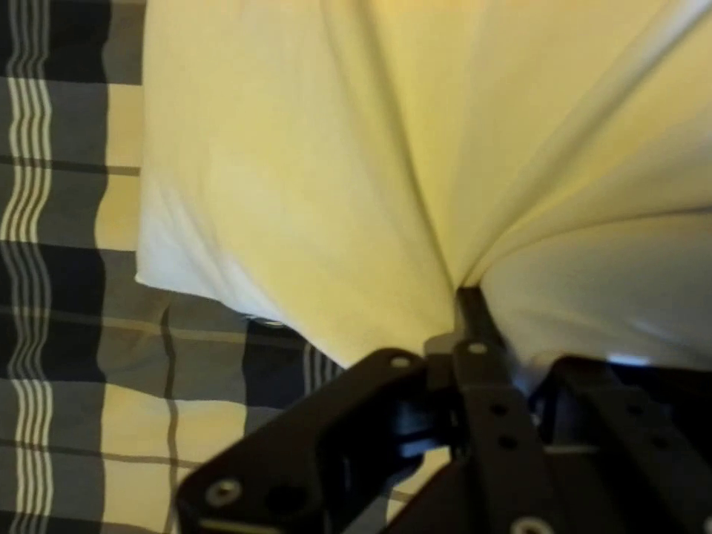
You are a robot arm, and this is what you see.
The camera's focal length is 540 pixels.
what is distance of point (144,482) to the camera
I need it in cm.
60.8
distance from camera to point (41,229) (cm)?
55.7
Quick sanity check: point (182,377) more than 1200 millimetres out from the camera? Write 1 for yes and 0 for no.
0
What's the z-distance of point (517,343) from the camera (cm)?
13.2
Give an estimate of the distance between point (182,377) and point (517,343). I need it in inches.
19.3
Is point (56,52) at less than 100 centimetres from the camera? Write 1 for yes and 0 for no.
1
